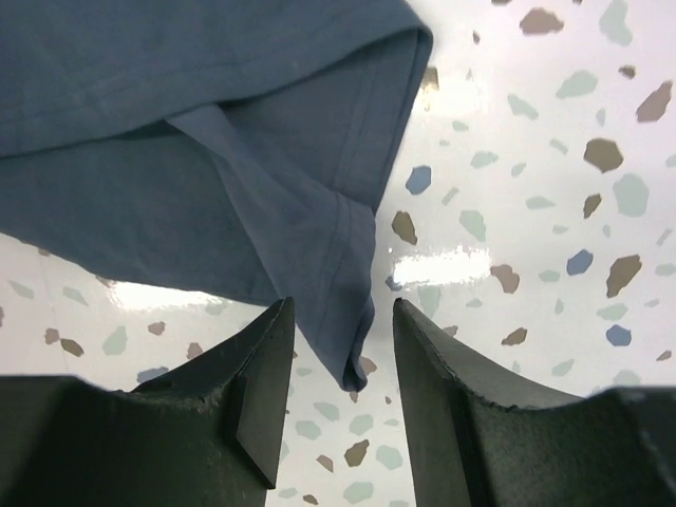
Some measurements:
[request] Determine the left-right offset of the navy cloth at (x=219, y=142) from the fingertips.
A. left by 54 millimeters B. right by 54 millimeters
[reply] A. left by 54 millimeters
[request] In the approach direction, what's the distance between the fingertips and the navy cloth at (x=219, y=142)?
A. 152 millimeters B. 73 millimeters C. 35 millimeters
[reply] B. 73 millimeters
